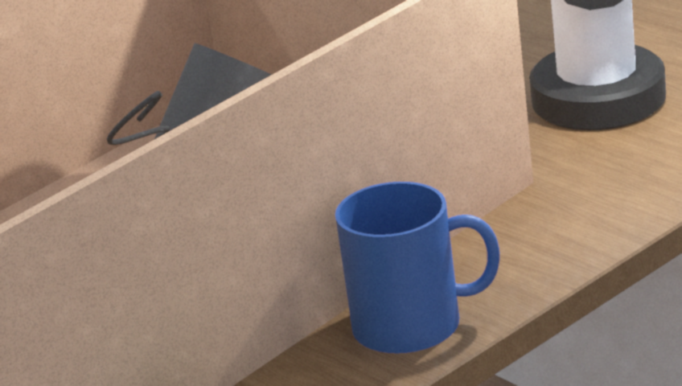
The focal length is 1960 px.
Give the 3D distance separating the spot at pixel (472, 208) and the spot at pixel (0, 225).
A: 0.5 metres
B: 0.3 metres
A
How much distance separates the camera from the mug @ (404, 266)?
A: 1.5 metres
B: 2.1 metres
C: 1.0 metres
A
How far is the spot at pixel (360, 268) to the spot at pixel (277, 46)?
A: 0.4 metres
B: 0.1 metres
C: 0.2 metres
A
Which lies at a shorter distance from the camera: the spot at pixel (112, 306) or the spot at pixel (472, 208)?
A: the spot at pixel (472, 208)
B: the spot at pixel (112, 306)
B
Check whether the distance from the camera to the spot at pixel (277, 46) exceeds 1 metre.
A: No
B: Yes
B
